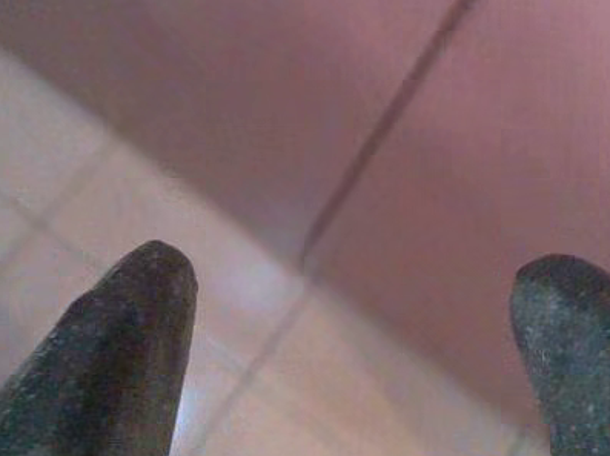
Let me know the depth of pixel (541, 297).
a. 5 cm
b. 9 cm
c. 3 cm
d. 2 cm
b
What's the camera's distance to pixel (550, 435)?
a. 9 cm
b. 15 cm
a
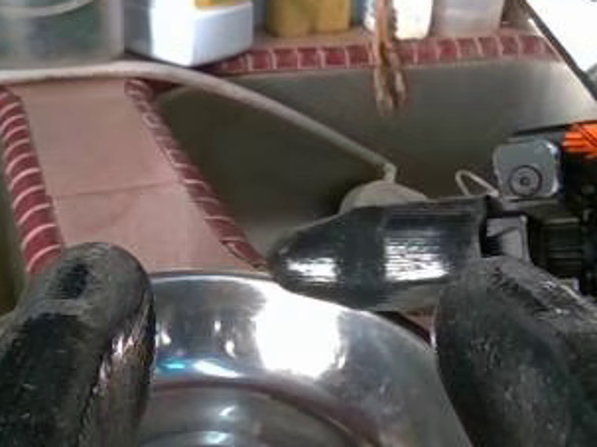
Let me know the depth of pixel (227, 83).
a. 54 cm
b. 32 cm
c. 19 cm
a
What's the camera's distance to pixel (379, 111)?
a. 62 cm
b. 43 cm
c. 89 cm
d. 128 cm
a
